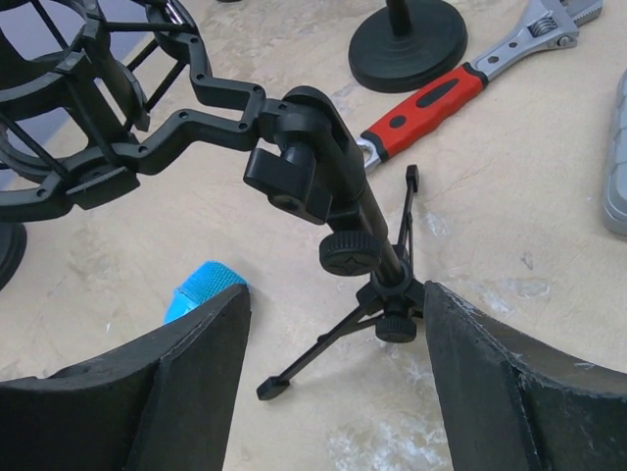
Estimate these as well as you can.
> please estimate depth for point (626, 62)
308 mm.
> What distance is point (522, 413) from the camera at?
70 mm.
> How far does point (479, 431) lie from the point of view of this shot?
91 mm.
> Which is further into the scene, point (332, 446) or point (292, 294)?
Point (292, 294).
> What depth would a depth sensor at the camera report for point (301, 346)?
298 mm.
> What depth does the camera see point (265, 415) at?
285 mm.
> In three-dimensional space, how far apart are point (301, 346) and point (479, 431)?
215 mm.
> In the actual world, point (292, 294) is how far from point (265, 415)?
86 mm.
